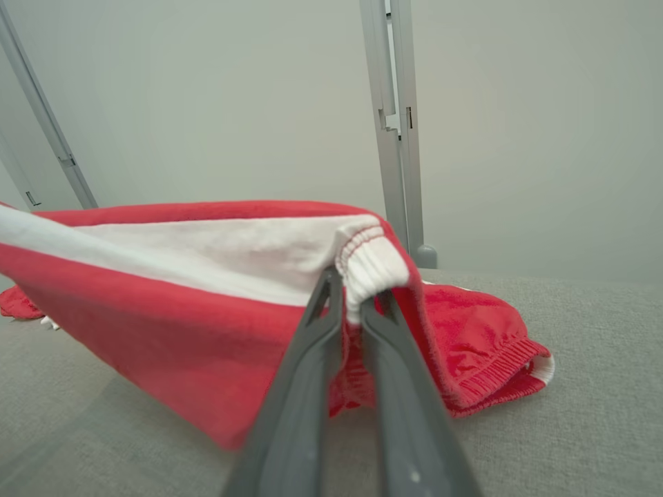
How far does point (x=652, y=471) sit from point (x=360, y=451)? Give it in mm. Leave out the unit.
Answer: 148
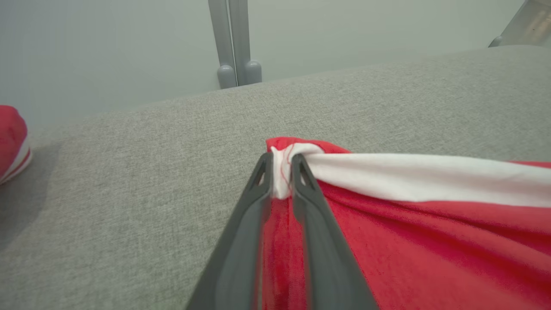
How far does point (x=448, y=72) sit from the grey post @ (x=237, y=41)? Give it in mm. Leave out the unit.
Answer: 386
